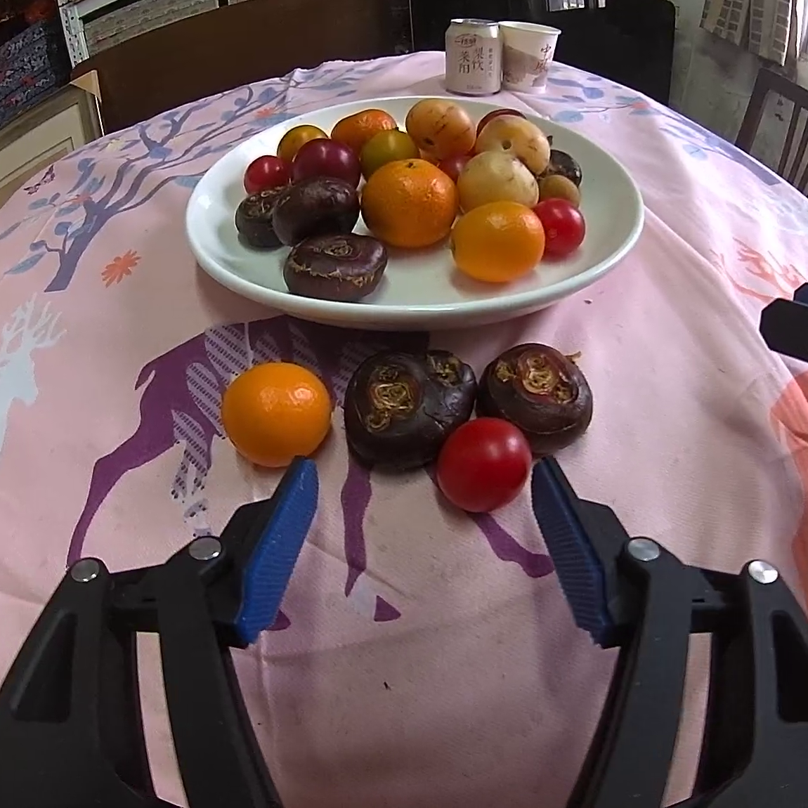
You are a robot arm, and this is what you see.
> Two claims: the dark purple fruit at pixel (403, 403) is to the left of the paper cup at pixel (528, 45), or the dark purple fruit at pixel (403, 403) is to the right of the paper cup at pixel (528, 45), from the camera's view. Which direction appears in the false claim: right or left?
Right
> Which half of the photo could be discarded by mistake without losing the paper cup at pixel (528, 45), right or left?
Left
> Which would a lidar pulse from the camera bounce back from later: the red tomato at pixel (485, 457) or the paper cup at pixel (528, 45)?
The paper cup
